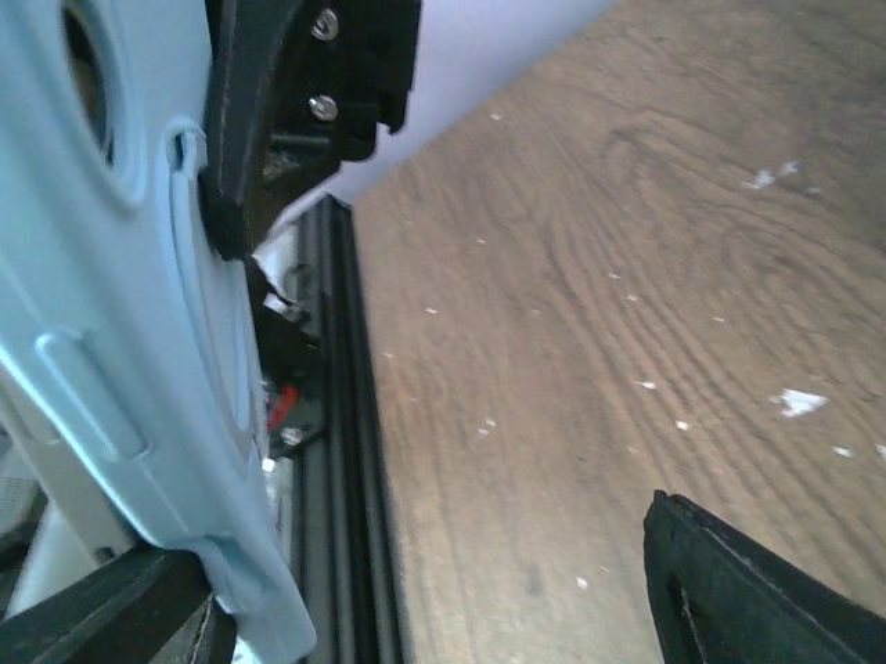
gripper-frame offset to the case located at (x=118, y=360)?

Approximately 1.3 inches to the left, 1.8 inches up and 0.9 inches back.

